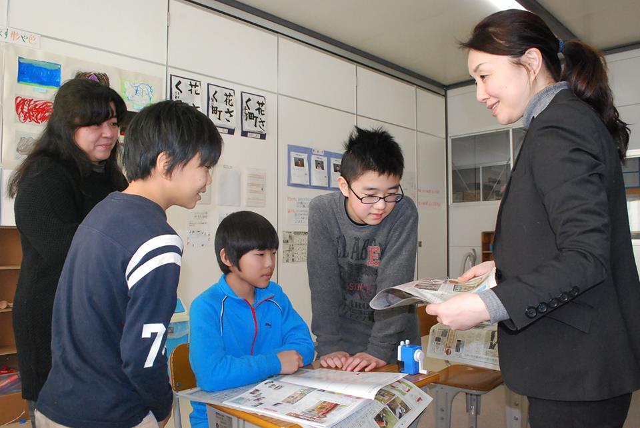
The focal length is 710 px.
1. How long would the newspaper at pixel column 325, row 401 be if I held it up to a ruler? Use feet.
approximately 2.3 feet
2. Camera distance of the newspaper at pixel column 325, row 401? Use feet.
approximately 6.4 feet
